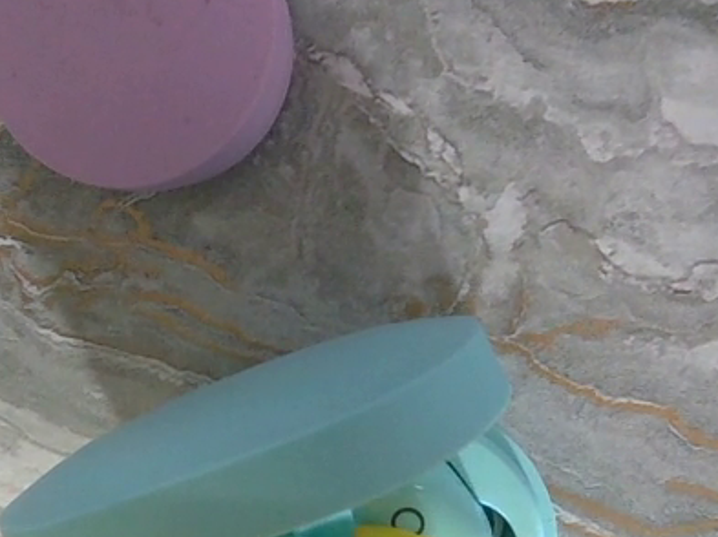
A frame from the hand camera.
Operator: Camera-to-point (517, 402) range?
Robot: Approximately 11.2 centimeters
Operator: How far back from the lens is point (84, 404)?
Robot: Approximately 11.7 centimeters
Operator: Which has the larger depth value, point (369, 353) or point (474, 207)?
Robot: Point (474, 207)
Operator: From the camera, how far is point (691, 161)?
Robot: Approximately 10.7 centimeters
